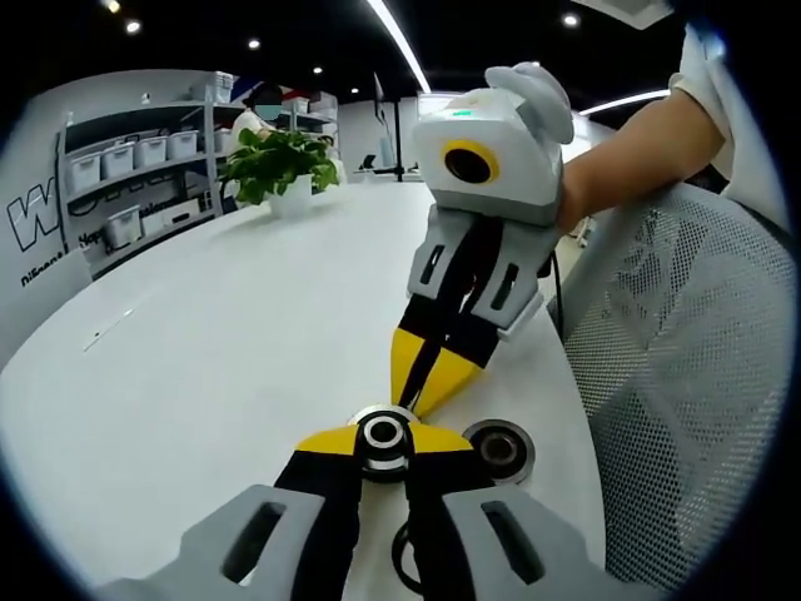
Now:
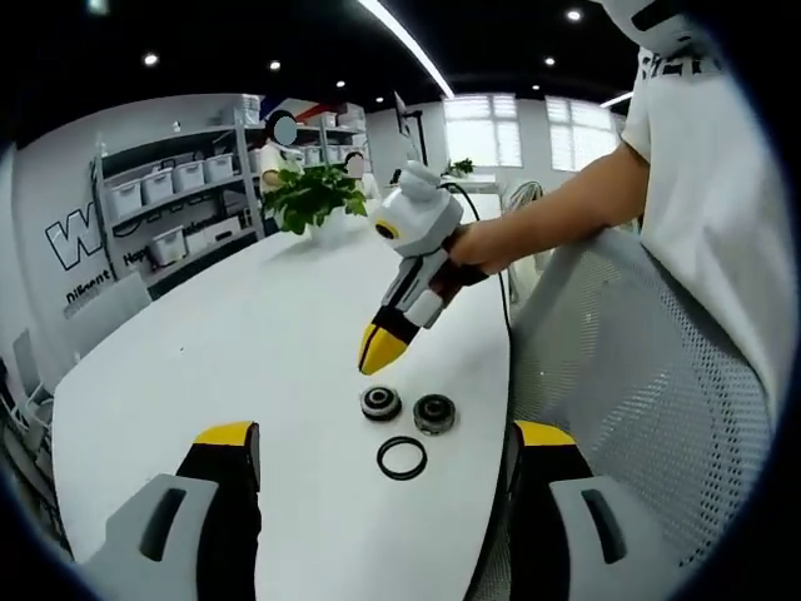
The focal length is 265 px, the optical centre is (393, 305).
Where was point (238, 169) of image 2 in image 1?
[202, 150]
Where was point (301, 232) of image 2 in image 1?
[259, 201]
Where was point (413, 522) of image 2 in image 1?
out of view
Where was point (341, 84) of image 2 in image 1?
[318, 70]
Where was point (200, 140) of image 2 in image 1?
[168, 116]
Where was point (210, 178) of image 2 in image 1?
[173, 155]
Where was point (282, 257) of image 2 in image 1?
[239, 230]
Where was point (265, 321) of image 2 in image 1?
[198, 299]
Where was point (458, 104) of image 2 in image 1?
[434, 100]
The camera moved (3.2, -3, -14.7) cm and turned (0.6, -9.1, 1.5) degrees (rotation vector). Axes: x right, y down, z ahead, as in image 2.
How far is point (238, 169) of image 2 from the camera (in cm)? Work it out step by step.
In image 1: (202, 150)
Lens distortion: too large to triangulate
Depth by eye ≈ 207.9 cm
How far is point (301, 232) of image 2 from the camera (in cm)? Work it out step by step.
In image 1: (259, 201)
Lens distortion: too large to triangulate
Depth by eye ≈ 87.4 cm
